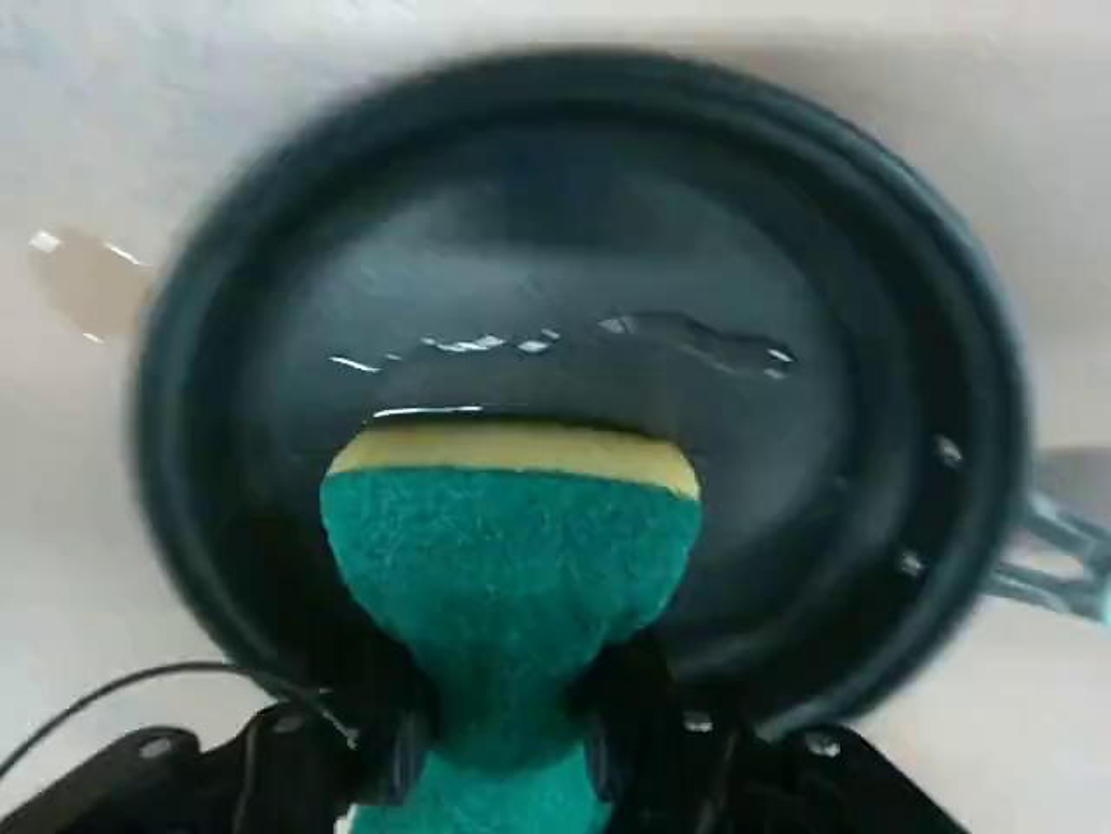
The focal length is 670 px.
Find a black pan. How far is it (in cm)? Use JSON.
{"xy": [650, 244], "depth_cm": 12.5}
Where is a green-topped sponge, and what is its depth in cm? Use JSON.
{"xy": [511, 548], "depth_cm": 12.0}
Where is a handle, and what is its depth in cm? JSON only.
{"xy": [1082, 539], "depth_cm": 12.3}
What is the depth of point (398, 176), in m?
0.117
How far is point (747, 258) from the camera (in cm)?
12.5
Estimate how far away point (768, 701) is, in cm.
16.0
